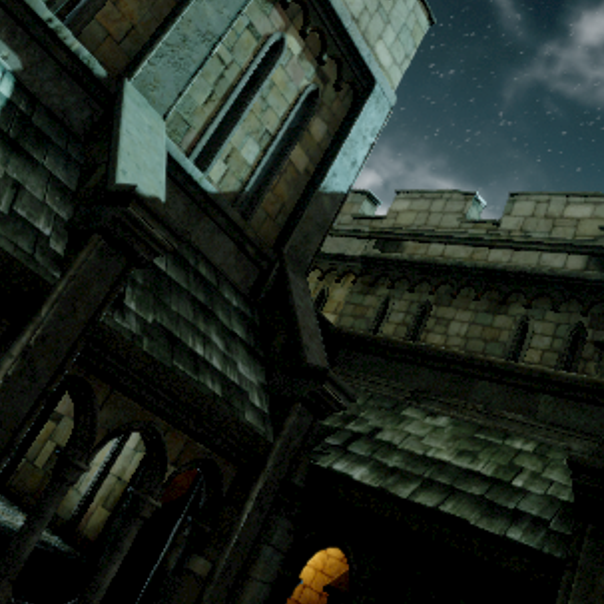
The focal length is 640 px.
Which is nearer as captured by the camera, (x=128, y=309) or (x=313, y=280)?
(x=128, y=309)

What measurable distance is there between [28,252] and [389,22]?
24.7ft

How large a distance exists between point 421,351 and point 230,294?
9.59 feet

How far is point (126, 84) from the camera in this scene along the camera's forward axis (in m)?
6.60

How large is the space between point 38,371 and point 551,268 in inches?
399

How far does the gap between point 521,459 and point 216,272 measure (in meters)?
4.12

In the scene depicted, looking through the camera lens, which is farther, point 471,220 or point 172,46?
point 471,220

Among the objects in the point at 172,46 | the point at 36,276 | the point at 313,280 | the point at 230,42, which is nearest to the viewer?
the point at 36,276

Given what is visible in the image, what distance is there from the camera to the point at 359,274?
1525 cm

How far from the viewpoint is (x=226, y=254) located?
8.36 m

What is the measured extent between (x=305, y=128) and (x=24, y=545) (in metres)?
6.30

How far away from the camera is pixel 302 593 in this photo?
1166 centimetres

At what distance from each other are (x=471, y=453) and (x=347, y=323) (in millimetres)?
7516

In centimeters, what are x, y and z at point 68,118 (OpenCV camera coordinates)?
(-243, -193, 650)

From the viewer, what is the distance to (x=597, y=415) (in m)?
7.58

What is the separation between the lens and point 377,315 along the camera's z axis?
1439 cm

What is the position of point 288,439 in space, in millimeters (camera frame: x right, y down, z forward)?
(-156, 1513, 7406)

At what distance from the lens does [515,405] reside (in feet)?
26.8

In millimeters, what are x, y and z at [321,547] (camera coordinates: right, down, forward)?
(223, 2668, 7379)

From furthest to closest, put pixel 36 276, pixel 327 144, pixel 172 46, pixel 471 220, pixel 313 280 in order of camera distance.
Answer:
pixel 313 280
pixel 471 220
pixel 327 144
pixel 172 46
pixel 36 276

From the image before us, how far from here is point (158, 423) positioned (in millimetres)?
6472

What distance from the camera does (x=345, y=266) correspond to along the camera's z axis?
1569 centimetres
